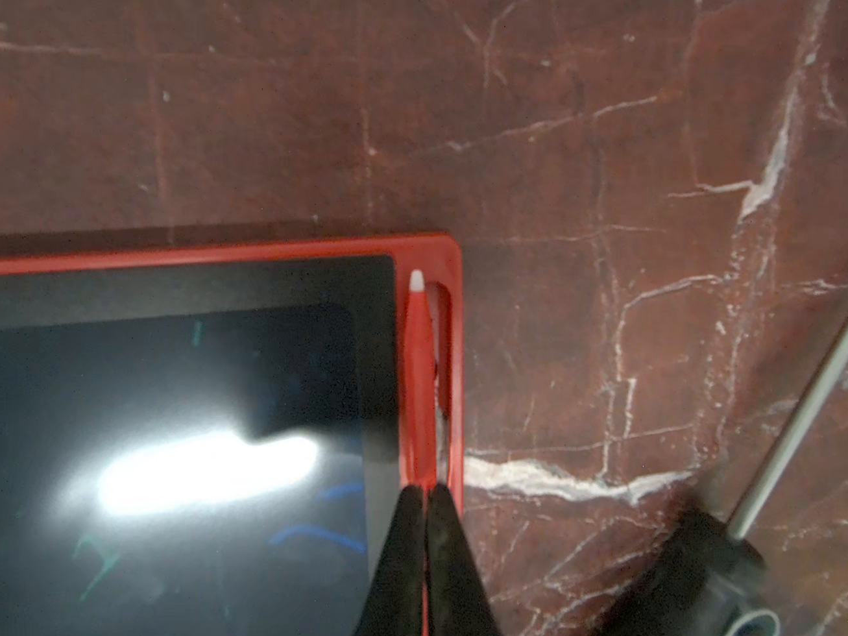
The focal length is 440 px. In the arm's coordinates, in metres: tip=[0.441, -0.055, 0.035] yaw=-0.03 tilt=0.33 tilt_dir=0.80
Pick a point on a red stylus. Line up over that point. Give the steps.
Red stylus: pixel (417, 361)
Going straight down, the gripper lands at: (415, 472)
Offset right in the image ≈ -0.001 m
Offset up in the image ≈ 0.028 m
Image right, in the arm's axes = (cos(yaw), sin(yaw)) = (cos(-0.03), sin(-0.03)) = (1.000, -0.030)
Image up, in the arm's axes = (-sin(yaw), cos(yaw)) = (0.030, 1.000)
Move = offset right · image right + offset up · image up = -0.001 · (1.000, -0.030) + 0.028 · (0.030, 1.000) = (0.000, 0.028) m
Target = tip + move = (0.441, -0.055) + (0.000, 0.028) = (0.441, -0.027) m
Length of the move = √(0.000² + 0.028²) = 0.028 m
Lined up to begin with (within 0.02 m)? 0.028 ≥ 0.02, so no
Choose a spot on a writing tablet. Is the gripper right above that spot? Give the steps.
Writing tablet: pixel (150, 261)
Going straight down, the gripper lands at: (415, 472)
Offset right in the image ≈ -0.053 m
Offset up in the image ≈ 0.050 m
Image right, in the arm's axes = (cos(yaw), sin(yaw)) = (cos(-0.03), sin(-0.03)) = (1.000, -0.030)
Image up, in the arm's axes = (-sin(yaw), cos(yaw)) = (0.030, 1.000)
Move = offset right · image right + offset up · image up = -0.053 · (1.000, -0.030) + 0.050 · (0.030, 1.000) = (-0.051, 0.052) m
Target = tip + move = (0.441, -0.055) + (-0.051, 0.052) = (0.390, -0.003) m
Length of the move = √((-0.051)² + 0.052²) = 0.073 m
Lined up (within 0.02 m)? 0.073 ≥ 0.02, so no
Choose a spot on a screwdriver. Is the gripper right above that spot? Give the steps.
Screwdriver: pixel (821, 388)
Going straight down, the gripper lands at: (415, 472)
Offset right in the image ≈ 0.117 m
Offset up in the image ≈ 0.012 m
Image right, in the arm's axes = (cos(yaw), sin(yaw)) = (cos(-0.03), sin(-0.03)) = (1.000, -0.030)
Image up, in the arm's axes = (-sin(yaw), cos(yaw)) = (0.030, 1.000)
Move = offset right · image right + offset up · image up = 0.117 · (1.000, -0.030) + 0.012 · (0.030, 1.000) = (0.117, 0.008) m
Target = tip + move = (0.441, -0.055) + (0.117, 0.008) = (0.558, -0.047) m
Length of the move = √(0.117² + 0.008²) = 0.117 m
Lined up (within 0.02 m)? 0.117 ≥ 0.02, so no
